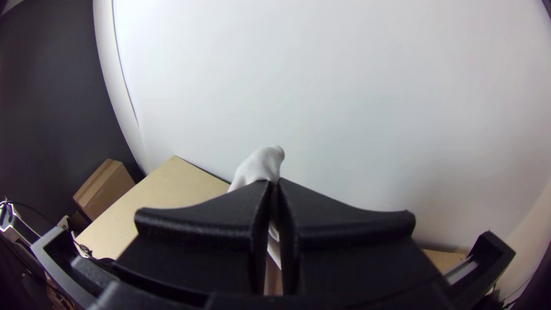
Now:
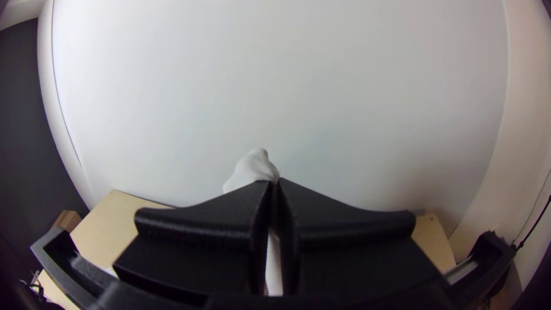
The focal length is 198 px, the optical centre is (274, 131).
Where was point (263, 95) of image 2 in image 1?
[383, 124]
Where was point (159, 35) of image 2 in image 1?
[274, 23]
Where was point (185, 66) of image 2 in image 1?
[304, 69]
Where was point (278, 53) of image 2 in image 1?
[410, 90]
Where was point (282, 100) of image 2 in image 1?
[397, 134]
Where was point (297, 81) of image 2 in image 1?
[416, 122]
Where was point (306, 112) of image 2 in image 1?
[413, 150]
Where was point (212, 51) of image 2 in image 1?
[341, 64]
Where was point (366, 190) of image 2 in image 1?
[427, 220]
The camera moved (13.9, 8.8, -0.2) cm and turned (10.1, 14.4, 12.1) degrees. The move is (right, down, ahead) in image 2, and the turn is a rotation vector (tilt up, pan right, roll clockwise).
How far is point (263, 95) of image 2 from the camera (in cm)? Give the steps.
In image 1: (383, 124)
Lens distortion: too large to triangulate
Estimated depth ≈ 38.5 cm
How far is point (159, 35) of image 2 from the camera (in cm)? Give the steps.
In image 1: (274, 23)
Lens distortion: too large to triangulate
Estimated depth ≈ 36.2 cm
